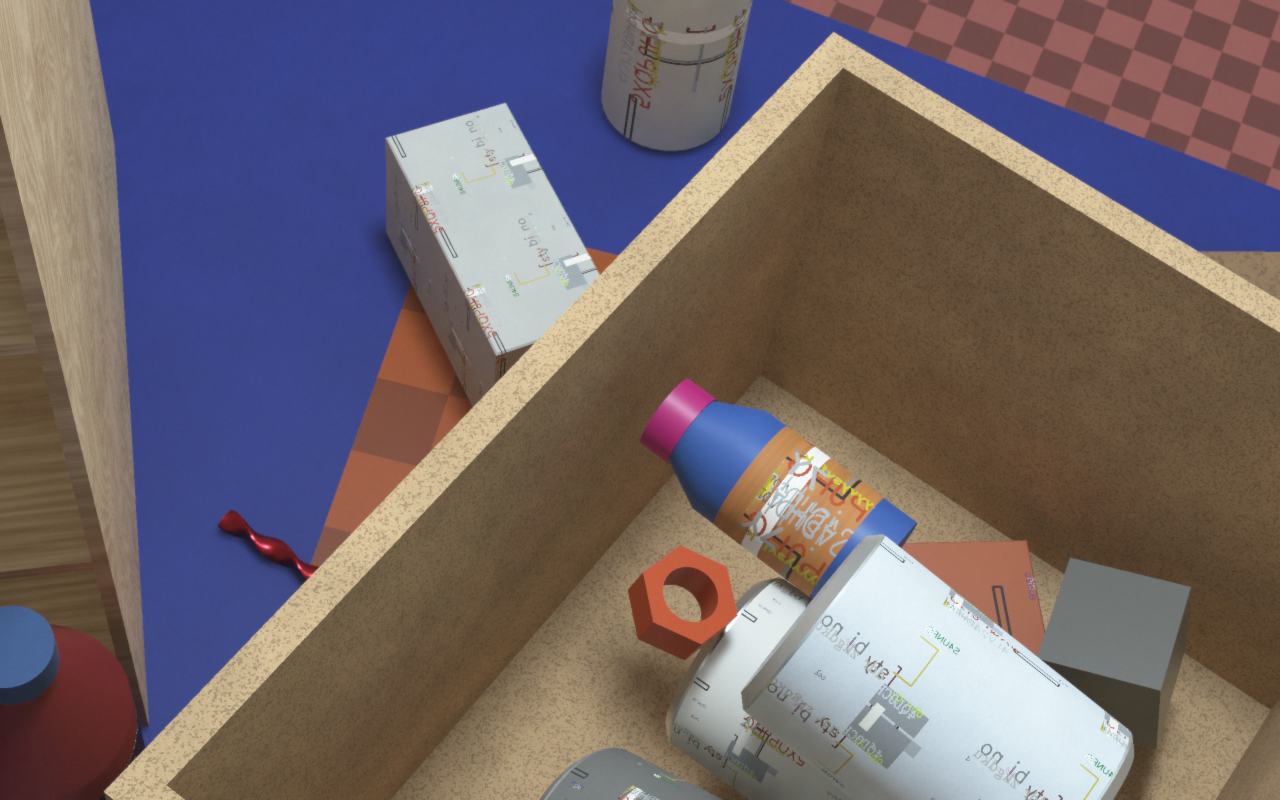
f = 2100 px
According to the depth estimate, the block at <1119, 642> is 0.837 meters from the camera.
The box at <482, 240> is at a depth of 0.930 meters.
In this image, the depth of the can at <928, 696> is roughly 0.652 meters.
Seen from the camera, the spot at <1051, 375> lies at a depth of 0.858 meters.
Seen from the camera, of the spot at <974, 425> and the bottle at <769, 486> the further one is the spot at <974, 425>.
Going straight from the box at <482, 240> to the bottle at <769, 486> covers 0.237 meters.
